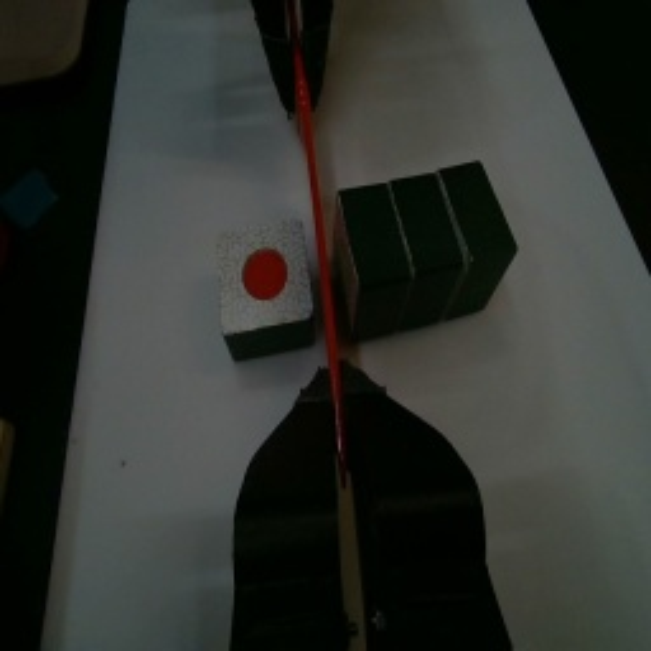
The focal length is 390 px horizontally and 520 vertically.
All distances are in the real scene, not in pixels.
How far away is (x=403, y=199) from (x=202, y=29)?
171mm

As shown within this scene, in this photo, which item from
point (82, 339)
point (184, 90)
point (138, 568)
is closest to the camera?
point (138, 568)

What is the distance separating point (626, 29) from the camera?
24.6cm

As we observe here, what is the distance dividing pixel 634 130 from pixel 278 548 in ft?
0.83

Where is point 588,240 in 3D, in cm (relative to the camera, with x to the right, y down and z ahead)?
(12.7, -3.2, 18.9)

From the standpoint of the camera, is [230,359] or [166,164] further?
[166,164]

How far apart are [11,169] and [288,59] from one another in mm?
150

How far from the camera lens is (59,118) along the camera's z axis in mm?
212

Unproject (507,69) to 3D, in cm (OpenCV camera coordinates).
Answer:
(10.6, -11.4, 22.9)

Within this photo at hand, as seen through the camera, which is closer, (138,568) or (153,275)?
(138,568)

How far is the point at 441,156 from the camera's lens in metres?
0.21

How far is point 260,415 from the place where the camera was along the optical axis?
15.8 centimetres

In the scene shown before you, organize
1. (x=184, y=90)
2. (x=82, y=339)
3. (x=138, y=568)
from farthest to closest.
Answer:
(x=184, y=90)
(x=82, y=339)
(x=138, y=568)

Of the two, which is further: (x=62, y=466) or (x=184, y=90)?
(x=184, y=90)

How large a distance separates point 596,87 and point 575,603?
21.2 cm

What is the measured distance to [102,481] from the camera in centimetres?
14.9

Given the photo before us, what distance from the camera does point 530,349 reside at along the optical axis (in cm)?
16.8

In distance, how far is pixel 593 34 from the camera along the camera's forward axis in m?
0.24

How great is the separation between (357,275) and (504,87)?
15.6 cm

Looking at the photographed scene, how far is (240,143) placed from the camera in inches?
8.15

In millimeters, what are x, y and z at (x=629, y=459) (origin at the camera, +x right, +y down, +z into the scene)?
(119, 39, 153)

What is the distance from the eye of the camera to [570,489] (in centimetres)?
14.8

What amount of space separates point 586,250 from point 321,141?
0.450 feet
